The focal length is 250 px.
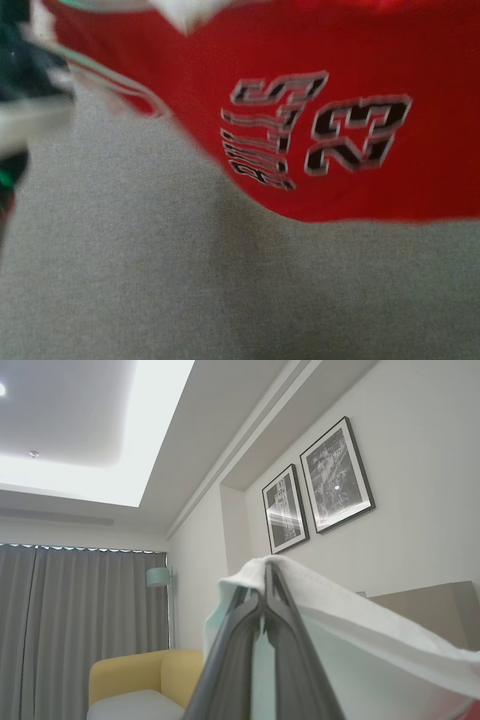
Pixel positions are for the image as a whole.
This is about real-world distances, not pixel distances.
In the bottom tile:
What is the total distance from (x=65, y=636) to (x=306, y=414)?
11.302ft

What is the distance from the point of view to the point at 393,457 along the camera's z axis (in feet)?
3.800

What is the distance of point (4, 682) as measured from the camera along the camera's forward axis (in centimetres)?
252.3

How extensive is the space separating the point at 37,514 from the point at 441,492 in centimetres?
390.3

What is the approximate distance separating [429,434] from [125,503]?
2891 millimetres

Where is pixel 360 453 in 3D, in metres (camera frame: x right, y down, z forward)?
(0.673, -0.489, 1.327)

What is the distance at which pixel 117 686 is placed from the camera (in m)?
2.284

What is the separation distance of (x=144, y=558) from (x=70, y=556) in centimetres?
89.6

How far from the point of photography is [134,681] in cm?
233.9

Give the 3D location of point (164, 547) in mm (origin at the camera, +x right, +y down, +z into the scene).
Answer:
(-1154, 129, 3868)

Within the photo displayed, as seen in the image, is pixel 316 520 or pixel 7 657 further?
pixel 7 657

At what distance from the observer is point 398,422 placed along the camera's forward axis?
3.764 feet

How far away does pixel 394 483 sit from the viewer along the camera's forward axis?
1.146 m

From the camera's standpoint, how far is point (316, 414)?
1.593 metres

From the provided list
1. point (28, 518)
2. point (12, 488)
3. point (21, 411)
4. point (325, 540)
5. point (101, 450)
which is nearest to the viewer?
point (325, 540)

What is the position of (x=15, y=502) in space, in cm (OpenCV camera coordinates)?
(-245.2, -40.7, 277.8)

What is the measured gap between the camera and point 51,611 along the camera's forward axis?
295.6 centimetres

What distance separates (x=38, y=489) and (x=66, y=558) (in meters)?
1.023

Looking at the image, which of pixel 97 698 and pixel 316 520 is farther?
pixel 97 698

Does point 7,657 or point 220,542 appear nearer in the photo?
point 220,542

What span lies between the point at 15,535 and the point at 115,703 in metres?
2.445

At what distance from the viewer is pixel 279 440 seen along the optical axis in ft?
5.929

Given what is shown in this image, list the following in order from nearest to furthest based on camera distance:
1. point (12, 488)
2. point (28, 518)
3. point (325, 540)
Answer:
point (325, 540), point (12, 488), point (28, 518)
